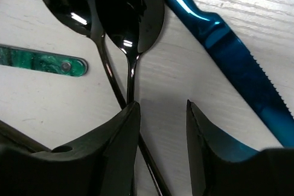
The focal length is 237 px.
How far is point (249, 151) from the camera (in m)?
0.076
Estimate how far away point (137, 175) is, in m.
0.170
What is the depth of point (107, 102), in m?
0.160
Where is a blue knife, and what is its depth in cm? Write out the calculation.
Position in the image: (233, 54)
Opposite edges: (201, 44), (226, 23)
Apparent size = sqrt((226 - 201)^2 + (44 - 23)^2) = 33 px
Actual size ≈ 1.8 cm
Distance = focal length * actual size / apparent size = 237 * 1.8 / 33 = 12.9 cm
